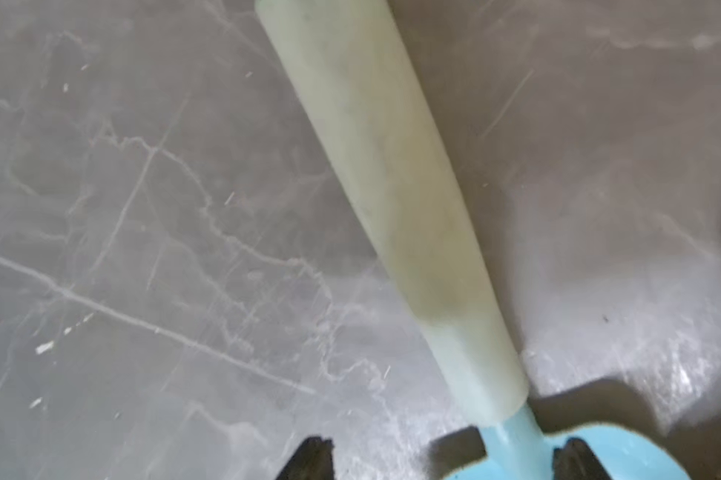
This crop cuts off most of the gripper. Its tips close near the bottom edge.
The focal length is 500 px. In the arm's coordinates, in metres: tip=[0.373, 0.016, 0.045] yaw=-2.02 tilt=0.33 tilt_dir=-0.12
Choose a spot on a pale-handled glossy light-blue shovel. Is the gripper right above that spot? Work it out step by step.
Pale-handled glossy light-blue shovel: at (386, 179)
Going straight down, the gripper lands at: (448, 392)
Error right in the picture ≈ -0.014 m
Error up in the picture ≈ 0.049 m
Picture right, in the arm's axes = (cos(yaw), sin(yaw)) = (cos(-2.02), sin(-2.02)) = (-0.434, -0.901)
Picture up, in the arm's axes = (-sin(yaw), cos(yaw)) = (0.901, -0.434)
Move = error right × picture right + error up × picture up = -0.014 × (-0.434, -0.901) + 0.049 × (0.901, -0.434) = (0.050, -0.009) m
Target = tip + move = (0.373, 0.016) + (0.050, -0.009) = (0.423, 0.007) m
Length of the move = √(0.050² + (-0.009)²) = 0.051 m
Lined up (within 0.02 m)? 0.051 ≥ 0.02, so no
